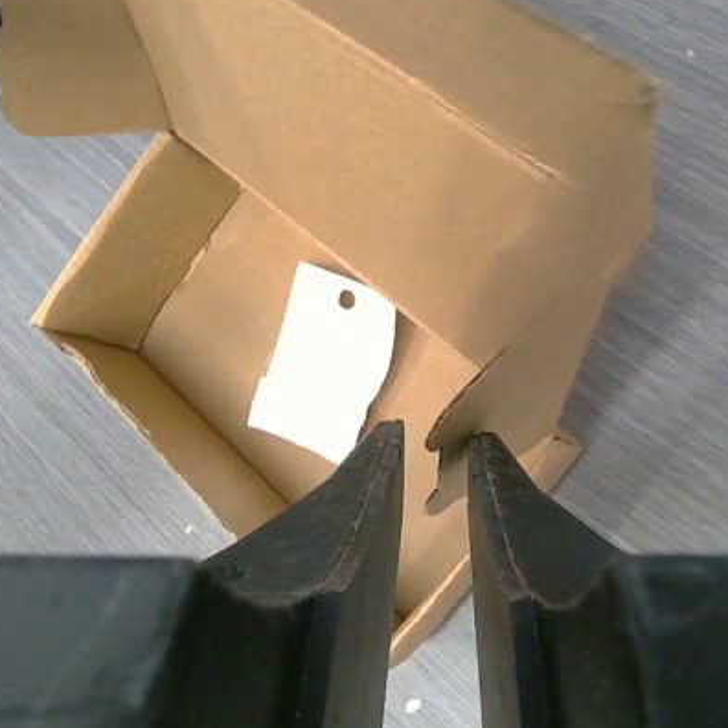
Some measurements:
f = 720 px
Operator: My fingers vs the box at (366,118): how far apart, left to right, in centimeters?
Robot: left 1.5cm
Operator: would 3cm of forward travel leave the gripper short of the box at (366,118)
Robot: yes
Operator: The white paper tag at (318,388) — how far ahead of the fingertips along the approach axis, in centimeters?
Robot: 8.6cm
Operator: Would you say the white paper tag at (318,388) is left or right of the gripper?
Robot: left
